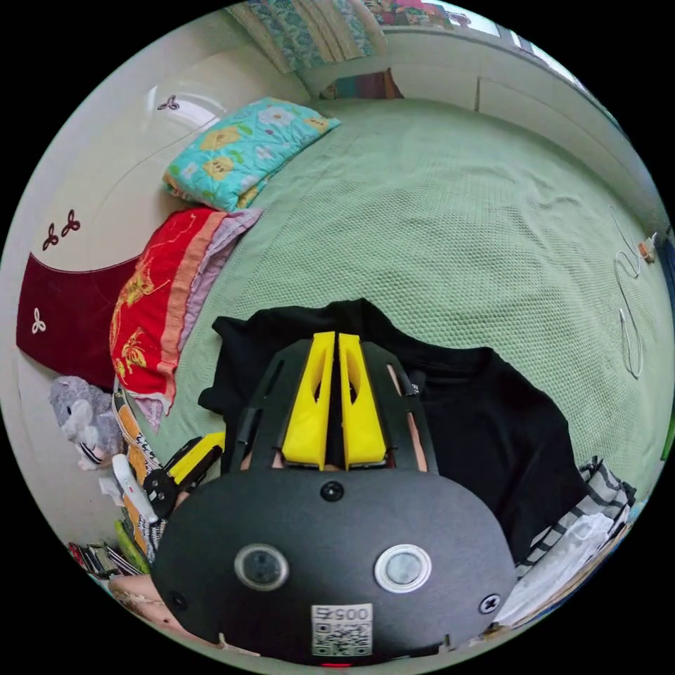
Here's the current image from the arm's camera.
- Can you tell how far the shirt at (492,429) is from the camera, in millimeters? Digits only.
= 158
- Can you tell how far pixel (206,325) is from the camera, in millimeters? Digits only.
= 340
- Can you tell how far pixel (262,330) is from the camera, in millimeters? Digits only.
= 273
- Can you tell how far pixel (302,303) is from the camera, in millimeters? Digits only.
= 277
